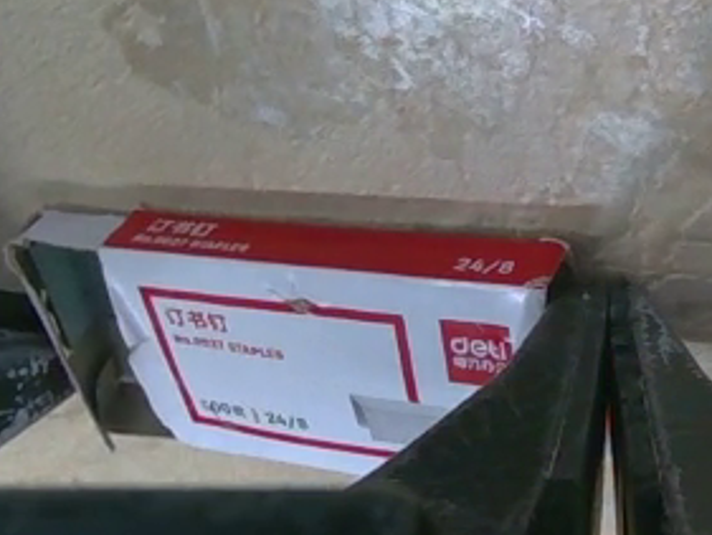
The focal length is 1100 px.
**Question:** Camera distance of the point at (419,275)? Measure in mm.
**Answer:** 145 millimeters.

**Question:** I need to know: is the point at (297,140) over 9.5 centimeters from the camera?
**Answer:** Yes.

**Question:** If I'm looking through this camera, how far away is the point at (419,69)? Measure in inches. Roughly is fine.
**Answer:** 6 inches.

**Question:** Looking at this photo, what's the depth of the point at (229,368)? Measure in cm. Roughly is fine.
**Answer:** 17 centimeters.

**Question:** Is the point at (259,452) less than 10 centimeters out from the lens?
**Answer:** No.

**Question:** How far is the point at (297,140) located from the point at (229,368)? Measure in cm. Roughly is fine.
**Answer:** 4 centimeters.

